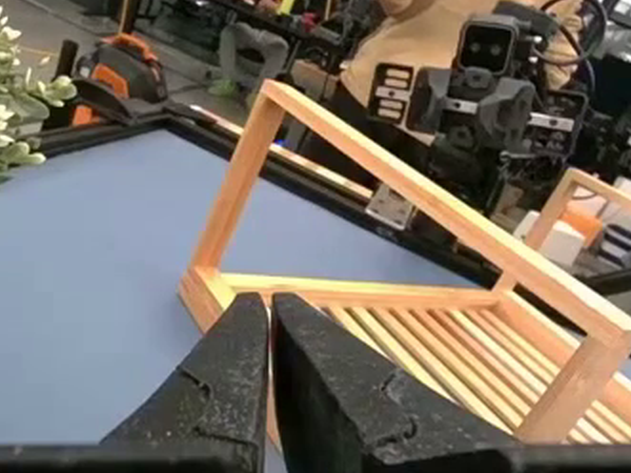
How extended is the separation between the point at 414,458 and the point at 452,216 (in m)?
0.231

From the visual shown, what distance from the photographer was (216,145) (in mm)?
749

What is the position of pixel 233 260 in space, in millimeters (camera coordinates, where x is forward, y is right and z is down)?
(516, -70, 20)

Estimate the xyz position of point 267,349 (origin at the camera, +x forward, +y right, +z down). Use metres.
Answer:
(0.085, -0.007, 0.015)

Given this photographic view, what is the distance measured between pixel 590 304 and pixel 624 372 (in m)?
0.530

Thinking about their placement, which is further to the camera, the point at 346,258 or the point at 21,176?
the point at 346,258

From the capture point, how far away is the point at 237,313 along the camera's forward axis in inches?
3.77

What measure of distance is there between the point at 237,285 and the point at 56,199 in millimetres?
169

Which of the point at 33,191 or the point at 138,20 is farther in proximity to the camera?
the point at 138,20

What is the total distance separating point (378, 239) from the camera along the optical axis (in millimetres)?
717

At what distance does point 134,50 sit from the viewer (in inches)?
81.18

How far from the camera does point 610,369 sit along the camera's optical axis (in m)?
0.233

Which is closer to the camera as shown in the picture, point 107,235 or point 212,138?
point 107,235

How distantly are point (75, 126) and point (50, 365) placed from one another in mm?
340

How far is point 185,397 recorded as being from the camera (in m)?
0.067

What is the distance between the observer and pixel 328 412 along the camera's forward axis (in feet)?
0.243

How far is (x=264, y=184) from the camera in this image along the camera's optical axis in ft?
2.376

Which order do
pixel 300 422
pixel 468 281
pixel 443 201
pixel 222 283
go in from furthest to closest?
1. pixel 468 281
2. pixel 222 283
3. pixel 443 201
4. pixel 300 422

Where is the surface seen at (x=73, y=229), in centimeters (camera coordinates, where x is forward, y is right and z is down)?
(44.5, -18.3, -0.5)

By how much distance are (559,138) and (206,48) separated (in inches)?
140.50

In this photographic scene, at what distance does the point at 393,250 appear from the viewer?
707mm

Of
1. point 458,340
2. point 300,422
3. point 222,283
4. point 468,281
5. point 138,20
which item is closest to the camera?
point 300,422
